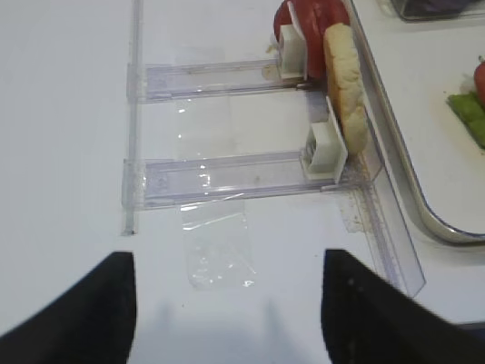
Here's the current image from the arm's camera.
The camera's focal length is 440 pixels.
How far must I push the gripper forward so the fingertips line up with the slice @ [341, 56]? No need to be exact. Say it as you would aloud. seven inches
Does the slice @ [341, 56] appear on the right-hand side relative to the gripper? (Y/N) Y
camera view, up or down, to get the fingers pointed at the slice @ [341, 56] up
